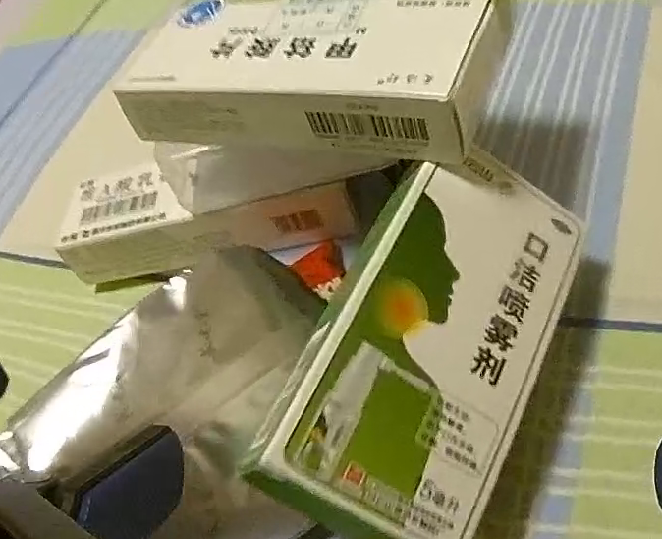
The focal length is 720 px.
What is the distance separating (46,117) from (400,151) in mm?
282

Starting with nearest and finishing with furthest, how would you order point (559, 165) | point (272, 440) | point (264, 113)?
point (272, 440) < point (264, 113) < point (559, 165)

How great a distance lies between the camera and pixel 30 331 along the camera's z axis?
30.6 cm

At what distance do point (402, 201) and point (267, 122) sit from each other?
5.1 centimetres

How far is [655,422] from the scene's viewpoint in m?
0.197

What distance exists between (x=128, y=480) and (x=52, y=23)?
460 millimetres

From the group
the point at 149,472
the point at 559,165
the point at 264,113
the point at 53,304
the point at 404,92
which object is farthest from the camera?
the point at 53,304

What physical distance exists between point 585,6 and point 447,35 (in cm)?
15.6

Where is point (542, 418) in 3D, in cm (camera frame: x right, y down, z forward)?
(6.3, 4.5, 21.1)

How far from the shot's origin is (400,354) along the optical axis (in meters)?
0.181

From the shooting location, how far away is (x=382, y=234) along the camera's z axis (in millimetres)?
194

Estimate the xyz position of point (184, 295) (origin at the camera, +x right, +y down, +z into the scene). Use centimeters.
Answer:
(-4.2, 0.7, 20.7)

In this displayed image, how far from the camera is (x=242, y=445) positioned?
0.189 meters

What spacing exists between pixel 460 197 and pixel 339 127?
0.132 ft

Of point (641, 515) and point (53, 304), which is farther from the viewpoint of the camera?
point (53, 304)

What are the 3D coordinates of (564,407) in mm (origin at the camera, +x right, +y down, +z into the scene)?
(70, 42, 211)

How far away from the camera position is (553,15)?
32.1cm

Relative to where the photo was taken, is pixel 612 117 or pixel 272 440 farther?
pixel 612 117

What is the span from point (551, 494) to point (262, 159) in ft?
0.470

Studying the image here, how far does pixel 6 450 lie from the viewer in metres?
0.174

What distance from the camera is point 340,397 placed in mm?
172

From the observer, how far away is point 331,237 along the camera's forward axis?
276 mm
